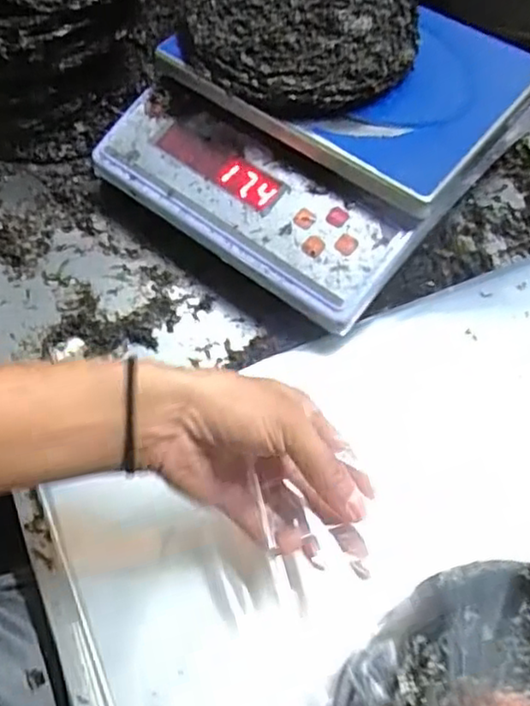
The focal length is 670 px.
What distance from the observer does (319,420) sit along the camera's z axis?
39.2 cm

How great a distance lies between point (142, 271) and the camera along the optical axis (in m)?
0.575

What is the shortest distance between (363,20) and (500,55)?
4.79 inches

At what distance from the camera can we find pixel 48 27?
1.788 ft

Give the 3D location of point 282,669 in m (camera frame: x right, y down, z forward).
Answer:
(0.011, 0.209, 0.454)

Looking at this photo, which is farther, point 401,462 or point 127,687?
point 401,462

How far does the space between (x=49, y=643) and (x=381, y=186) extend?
39.8 centimetres

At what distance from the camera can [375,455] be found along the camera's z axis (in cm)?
51.4

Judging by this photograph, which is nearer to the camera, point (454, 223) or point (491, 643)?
point (491, 643)

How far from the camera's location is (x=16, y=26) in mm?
540

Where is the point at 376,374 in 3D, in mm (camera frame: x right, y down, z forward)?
(87, 16, 530)

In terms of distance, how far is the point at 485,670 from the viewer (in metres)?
0.391

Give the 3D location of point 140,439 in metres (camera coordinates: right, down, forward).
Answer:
(-0.063, 0.044, 0.338)

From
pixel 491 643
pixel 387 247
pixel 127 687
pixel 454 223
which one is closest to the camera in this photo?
pixel 491 643

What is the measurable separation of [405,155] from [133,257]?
0.802ft

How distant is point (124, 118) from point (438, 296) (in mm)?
313

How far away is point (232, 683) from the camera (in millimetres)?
448

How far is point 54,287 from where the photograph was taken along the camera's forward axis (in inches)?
22.20

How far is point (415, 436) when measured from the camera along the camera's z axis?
0.518 metres

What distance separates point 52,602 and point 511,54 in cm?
56.5

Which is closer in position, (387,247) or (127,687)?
(127,687)

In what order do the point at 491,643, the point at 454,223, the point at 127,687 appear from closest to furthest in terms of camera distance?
the point at 491,643
the point at 127,687
the point at 454,223

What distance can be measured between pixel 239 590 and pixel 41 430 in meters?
0.216
